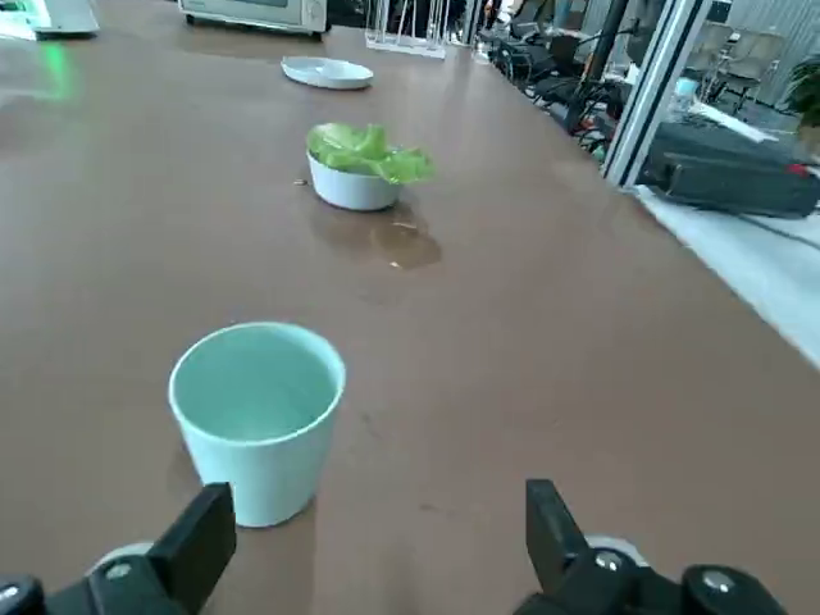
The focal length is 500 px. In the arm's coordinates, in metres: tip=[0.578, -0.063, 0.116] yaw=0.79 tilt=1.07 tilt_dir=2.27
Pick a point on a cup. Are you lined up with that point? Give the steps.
Cup: at (256, 418)
Going straight down, the gripper lands: below the image
Offset right in the image ~ -0.066 m
Offset up in the image ~ 0.095 m
Image right, in the arm's axes = (cos(yaw), sin(yaw)) = (cos(0.79), sin(0.79)) = (0.704, 0.710)
Image up, in the arm's axes = (-sin(yaw), cos(yaw)) = (-0.710, 0.704)
Move = offset right * image right + offset up * image up = -0.066 * (0.704, 0.710) + 0.095 * (-0.710, 0.704) = (-0.114, 0.020) m
Target = tip + move = (0.578, -0.063) + (-0.114, 0.020) = (0.464, -0.043) m
Distance to move = sqrt((-0.114)**2 + 0.020**2) = 0.116 m
Lined up (within 0.02 m)? 0.116 >= 0.02, so no
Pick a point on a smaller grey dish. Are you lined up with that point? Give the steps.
Smaller grey dish: at (355, 191)
Going straight down, the gripper lands: below the image
Offset right in the image ~ -0.041 m
Offset up in the image ~ 0.409 m
Image right, in the arm's axes = (cos(yaw), sin(yaw)) = (cos(0.79), sin(0.79)) = (0.704, 0.710)
Image up, in the arm's axes = (-sin(yaw), cos(yaw)) = (-0.710, 0.704)
Move = offset right * image right + offset up * image up = -0.041 * (0.704, 0.710) + 0.409 * (-0.710, 0.704) = (-0.319, 0.259) m
Target = tip + move = (0.578, -0.063) + (-0.319, 0.259) = (0.259, 0.196) m
Distance to move = sqrt((-0.319)**2 + 0.259**2) = 0.411 m
Lined up (within 0.02 m)? 0.411 >= 0.02, so no
